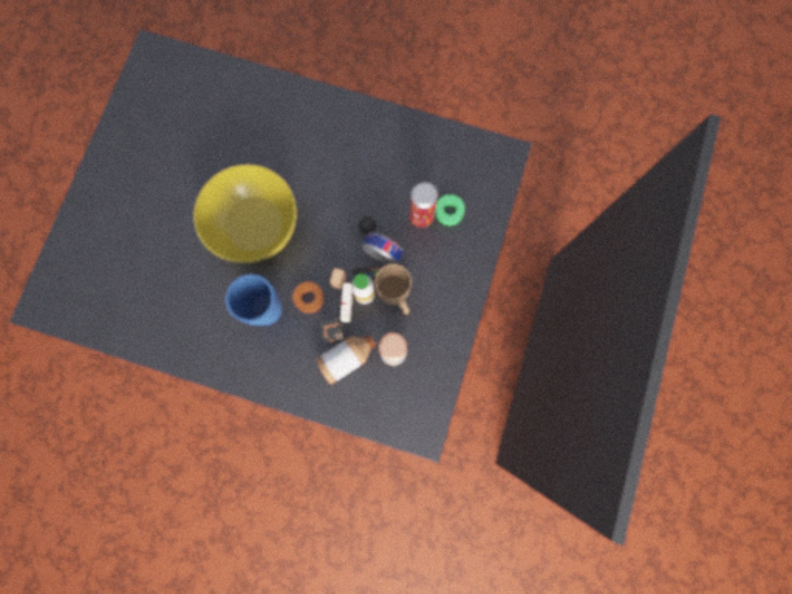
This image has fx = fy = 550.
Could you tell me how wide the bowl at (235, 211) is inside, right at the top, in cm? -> 20.7 cm
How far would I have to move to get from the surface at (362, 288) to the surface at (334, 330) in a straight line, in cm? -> 10.0 cm
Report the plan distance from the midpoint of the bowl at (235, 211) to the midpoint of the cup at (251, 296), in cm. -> 19.6 cm
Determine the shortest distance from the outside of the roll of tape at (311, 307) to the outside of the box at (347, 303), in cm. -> 4.5 cm
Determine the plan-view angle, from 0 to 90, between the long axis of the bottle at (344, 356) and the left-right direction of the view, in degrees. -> 33 deg
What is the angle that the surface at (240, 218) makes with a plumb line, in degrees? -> 90 deg
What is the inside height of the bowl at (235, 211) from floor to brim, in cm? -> 7.4 cm
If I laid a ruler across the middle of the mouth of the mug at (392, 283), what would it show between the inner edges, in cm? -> 6.9 cm
